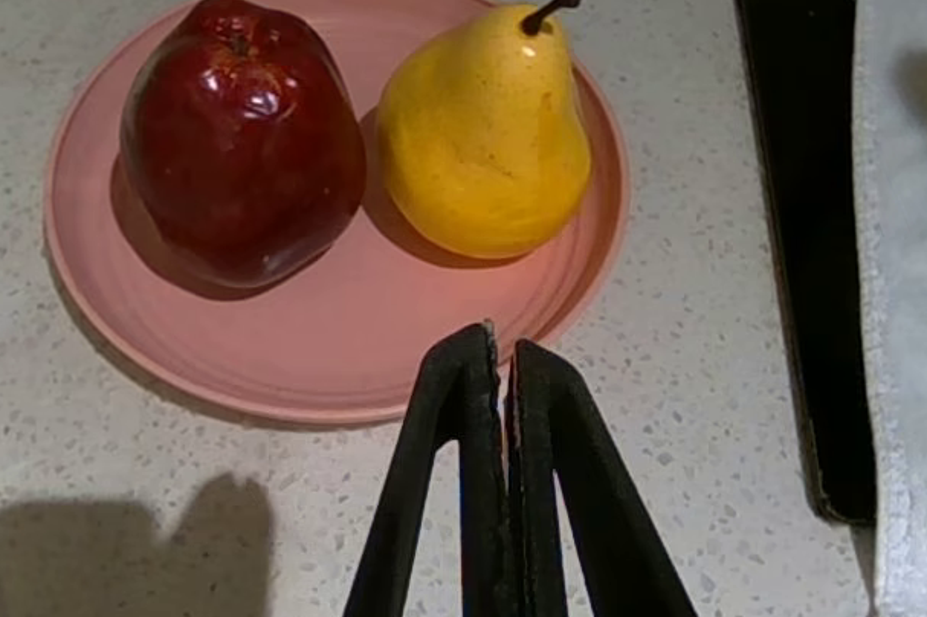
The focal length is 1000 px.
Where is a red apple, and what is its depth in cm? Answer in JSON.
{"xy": [239, 125], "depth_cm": 27.4}
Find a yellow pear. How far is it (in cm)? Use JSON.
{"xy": [483, 138], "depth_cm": 29.5}
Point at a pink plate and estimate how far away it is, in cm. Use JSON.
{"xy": [300, 352], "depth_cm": 32.6}
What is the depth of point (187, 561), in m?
0.295
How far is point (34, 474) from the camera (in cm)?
30.7
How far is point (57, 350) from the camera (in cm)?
32.8
